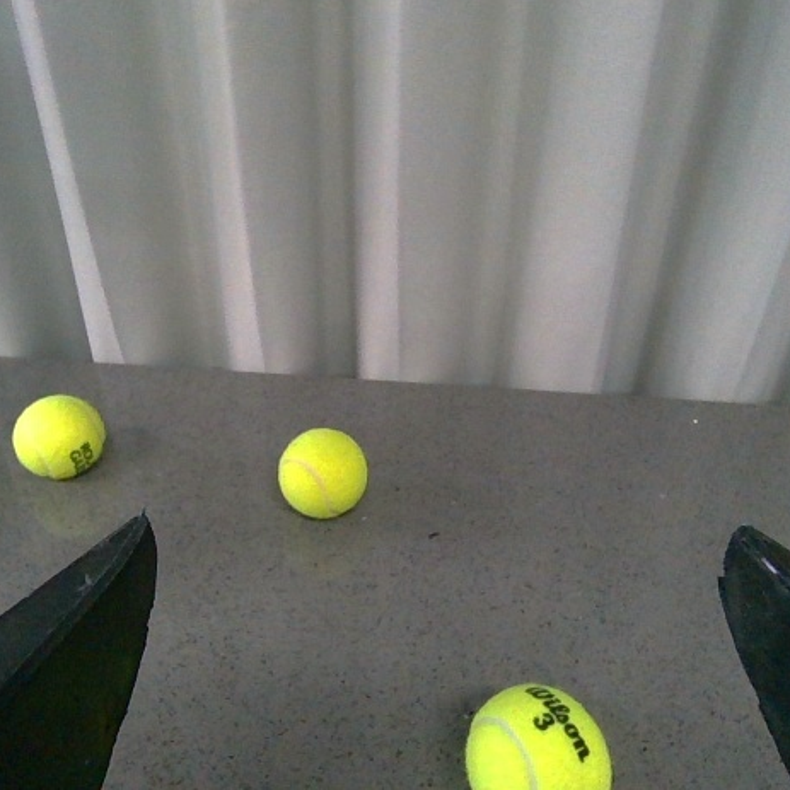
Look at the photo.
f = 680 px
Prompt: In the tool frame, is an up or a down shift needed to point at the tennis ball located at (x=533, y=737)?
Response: down

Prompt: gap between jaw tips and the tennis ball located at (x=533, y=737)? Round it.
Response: 25 centimetres

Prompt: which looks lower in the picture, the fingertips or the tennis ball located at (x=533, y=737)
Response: the tennis ball located at (x=533, y=737)

